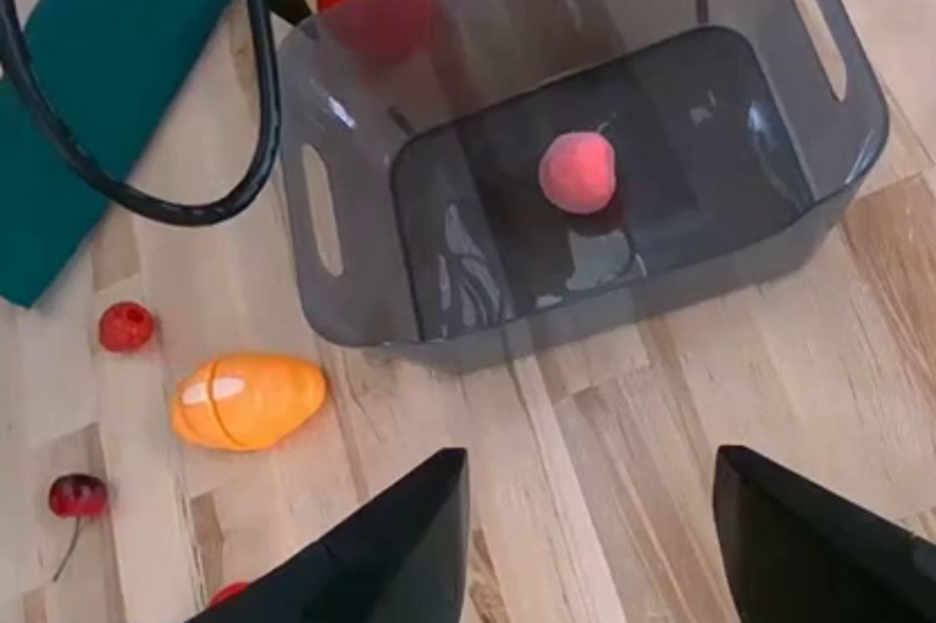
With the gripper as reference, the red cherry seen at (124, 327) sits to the left.
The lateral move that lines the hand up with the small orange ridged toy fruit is 5.1 inches to the left.
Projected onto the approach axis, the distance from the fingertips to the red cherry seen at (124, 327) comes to 9.3 inches.
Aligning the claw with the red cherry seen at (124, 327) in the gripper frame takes 8.2 inches to the left and 2.2 inches down.
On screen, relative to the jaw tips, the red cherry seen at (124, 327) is higher.
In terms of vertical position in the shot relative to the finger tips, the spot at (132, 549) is further down.
